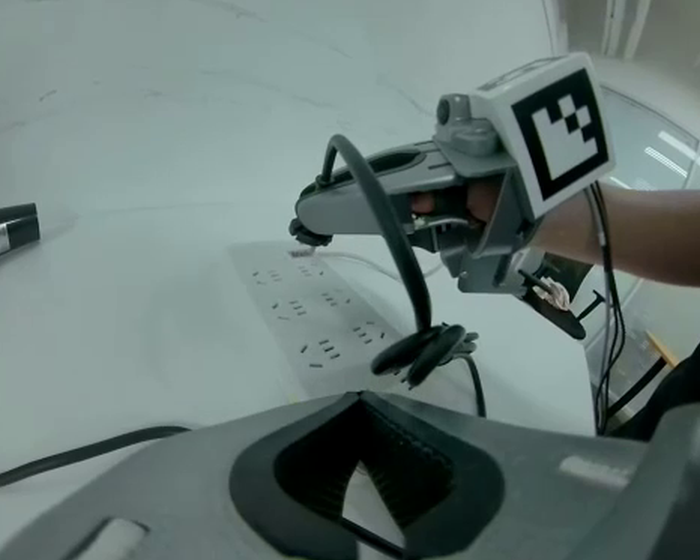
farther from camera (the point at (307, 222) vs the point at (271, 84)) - the point at (271, 84)
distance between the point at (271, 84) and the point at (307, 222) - 13.2 inches
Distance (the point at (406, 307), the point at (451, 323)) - 2.3 inches
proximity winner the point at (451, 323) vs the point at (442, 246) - the point at (442, 246)
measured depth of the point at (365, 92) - 16.0 inches
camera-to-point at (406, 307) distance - 10.0 inches
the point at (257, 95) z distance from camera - 11.6 inches
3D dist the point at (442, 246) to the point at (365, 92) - 17.9 inches
